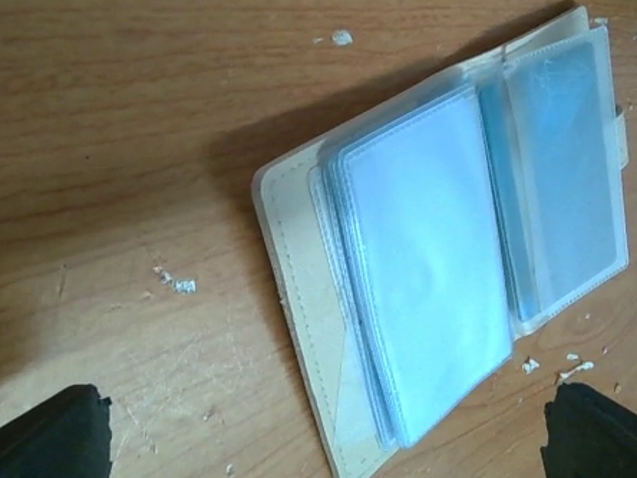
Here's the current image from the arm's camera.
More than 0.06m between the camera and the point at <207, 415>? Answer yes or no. Yes
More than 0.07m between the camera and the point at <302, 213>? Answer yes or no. Yes
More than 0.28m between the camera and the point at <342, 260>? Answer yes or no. No
